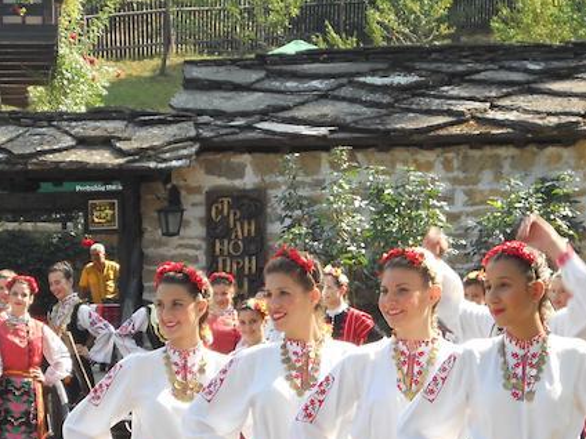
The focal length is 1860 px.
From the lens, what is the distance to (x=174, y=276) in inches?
273

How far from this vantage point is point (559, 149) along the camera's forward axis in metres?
15.1

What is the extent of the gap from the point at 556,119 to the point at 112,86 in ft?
88.1

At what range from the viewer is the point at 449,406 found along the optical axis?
19.5 feet

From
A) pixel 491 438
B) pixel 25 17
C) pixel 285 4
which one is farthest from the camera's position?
pixel 285 4

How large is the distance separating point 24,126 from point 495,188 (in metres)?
4.00

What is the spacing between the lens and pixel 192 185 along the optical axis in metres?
15.5

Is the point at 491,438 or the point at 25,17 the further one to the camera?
the point at 25,17

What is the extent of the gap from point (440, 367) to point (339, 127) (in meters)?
9.33

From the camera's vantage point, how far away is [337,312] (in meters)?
10.8

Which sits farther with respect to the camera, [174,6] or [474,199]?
[174,6]

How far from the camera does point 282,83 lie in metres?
16.6

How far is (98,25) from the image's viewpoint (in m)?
35.2

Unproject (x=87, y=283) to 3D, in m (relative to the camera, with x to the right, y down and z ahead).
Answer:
(-1.69, 0.53, 15.43)

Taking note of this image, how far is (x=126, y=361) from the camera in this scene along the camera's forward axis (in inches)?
272

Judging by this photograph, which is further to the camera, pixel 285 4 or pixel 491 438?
pixel 285 4

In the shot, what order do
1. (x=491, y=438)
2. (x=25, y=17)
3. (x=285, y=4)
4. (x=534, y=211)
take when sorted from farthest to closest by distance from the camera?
(x=285, y=4) > (x=25, y=17) > (x=534, y=211) > (x=491, y=438)

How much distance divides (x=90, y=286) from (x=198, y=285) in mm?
8525

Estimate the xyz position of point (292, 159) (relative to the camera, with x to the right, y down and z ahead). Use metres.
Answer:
(-0.01, -0.49, 15.21)

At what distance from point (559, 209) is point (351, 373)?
8.59 m

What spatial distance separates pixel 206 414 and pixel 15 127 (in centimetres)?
947

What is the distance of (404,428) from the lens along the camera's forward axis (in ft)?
19.6

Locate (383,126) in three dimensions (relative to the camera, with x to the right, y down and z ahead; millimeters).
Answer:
(737, -759, 15115)
